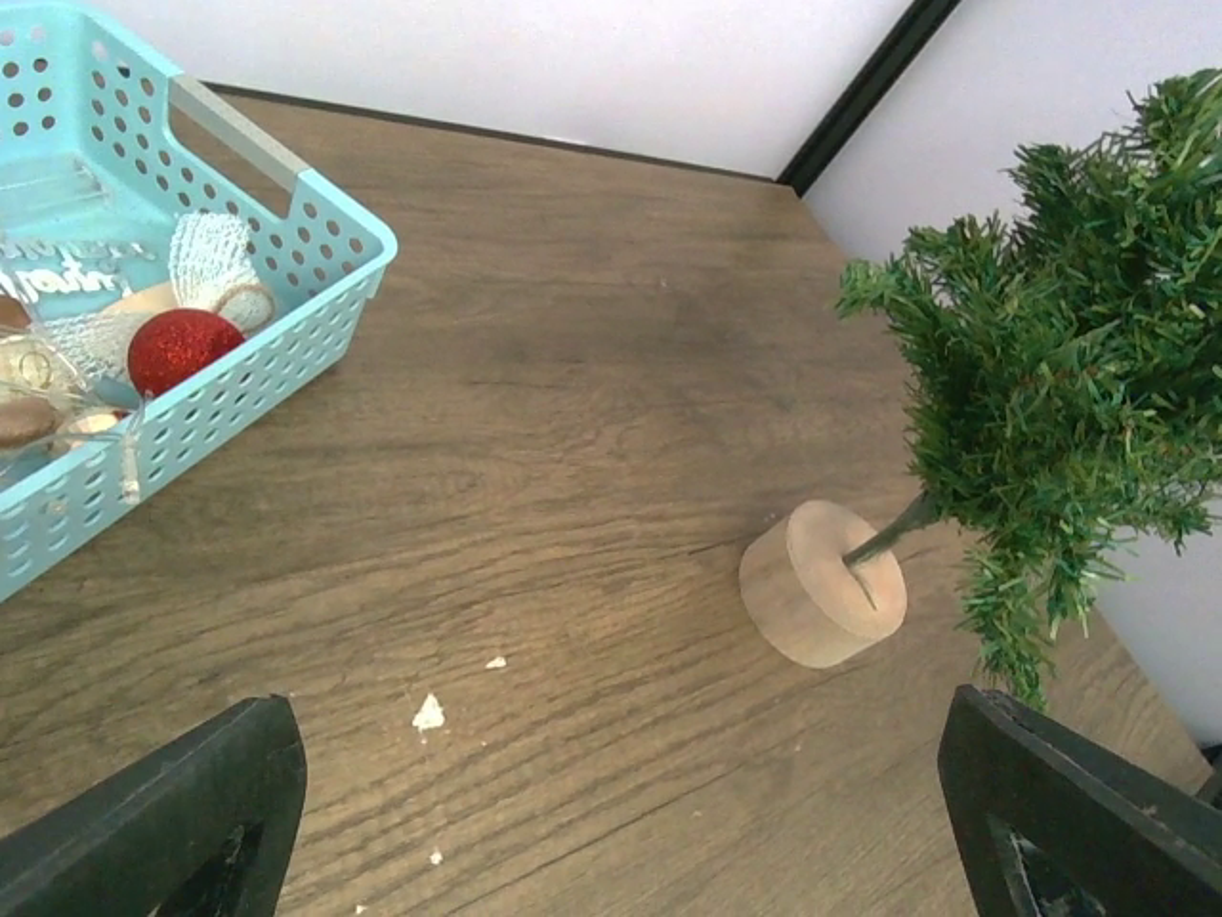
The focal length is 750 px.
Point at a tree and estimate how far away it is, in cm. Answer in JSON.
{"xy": [1058, 329], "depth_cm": 28.3}
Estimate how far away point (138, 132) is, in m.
0.393
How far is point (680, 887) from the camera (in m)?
0.348
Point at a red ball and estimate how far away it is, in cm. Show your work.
Position in the image: (176, 342)
Edges: (128, 373), (219, 317)
Apparent span = √((219 - 128)² + (373 - 317)²) = 107 px
True span ≈ 4.3 cm
Depth = focal length · true span / apparent span = 750 · 4.3 / 107 = 30.1 cm
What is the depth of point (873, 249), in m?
0.867
